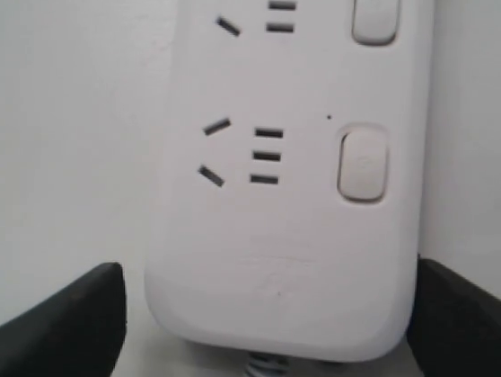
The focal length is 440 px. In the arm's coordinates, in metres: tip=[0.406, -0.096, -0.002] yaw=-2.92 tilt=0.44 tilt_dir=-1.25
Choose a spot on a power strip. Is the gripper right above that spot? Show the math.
Power strip: at (285, 246)
Spot straight below the gripper: (268, 310)
Error right in the picture ≈ 0.004 m
Error up in the picture ≈ 0.019 m
Picture right, in the arm's axes = (cos(yaw), sin(yaw)) = (cos(-2.92), sin(-2.92)) = (-0.976, -0.220)
Picture up, in the arm's axes = (-sin(yaw), cos(yaw)) = (0.220, -0.976)
Move = error right · picture right + error up · picture up = 0.004 · (-0.976, -0.220) + 0.019 · (0.220, -0.976) = (0.000, -0.019) m
Goal = tip + move = (0.406, -0.096) + (0.000, -0.019) = (0.406, -0.115) m
Distance to move = √(0.000² + (-0.019)²) = 0.019 m
Lined up (within 0.02 m)? 0.019 < 0.02, so yes
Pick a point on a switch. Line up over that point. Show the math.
Switch: at (376, 14)
Spot straight below the gripper: (268, 310)
Error right in the picture ≈ 0.029 m
Error up in the picture ≈ 0.079 m
Picture right, in the arm's axes = (cos(yaw), sin(yaw)) = (cos(-2.92), sin(-2.92)) = (-0.976, -0.220)
Picture up, in the arm's axes = (-sin(yaw), cos(yaw)) = (0.220, -0.976)
Move = error right · picture right + error up · picture up = 0.029 · (-0.976, -0.220) + 0.079 · (0.220, -0.976) = (-0.011, -0.083) m
Goal = tip + move = (0.406, -0.096) + (-0.011, -0.083) = (0.395, -0.179) m
Distance to move = √((-0.011)² + (-0.083)²) = 0.084 m
Lined up before the move (within 0.02 m)? 0.084 ≥ 0.02, so no
